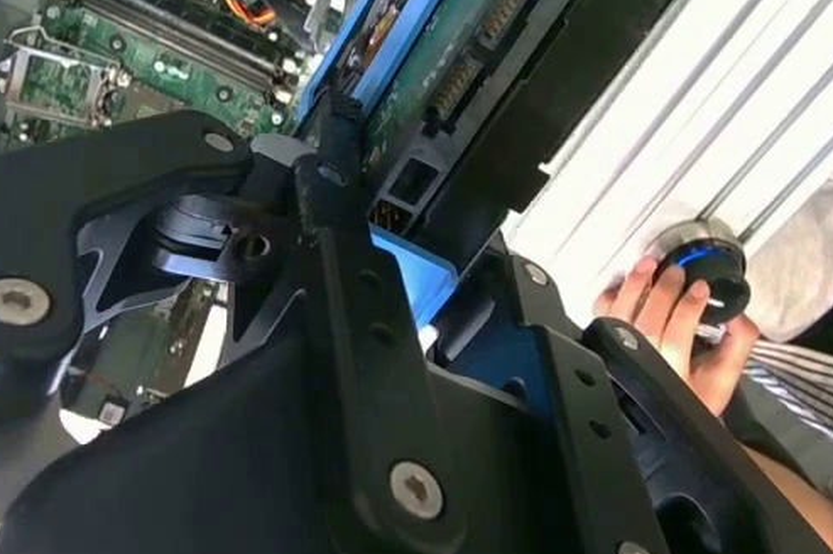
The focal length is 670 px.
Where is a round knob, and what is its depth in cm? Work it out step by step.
Position in the image: (702, 247)
Edges: (671, 230), (746, 305)
Span in pixels = sqrt((746 - 671)^2 + (305 - 230)^2) = 106 px
Physical span: about 7.3 cm
Distance = focal length * physical span / span in pixels = 670 * 7.3 / 106 = 46.1 cm
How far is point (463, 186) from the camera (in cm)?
12.4
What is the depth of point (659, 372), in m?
0.116
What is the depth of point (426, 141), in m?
0.122
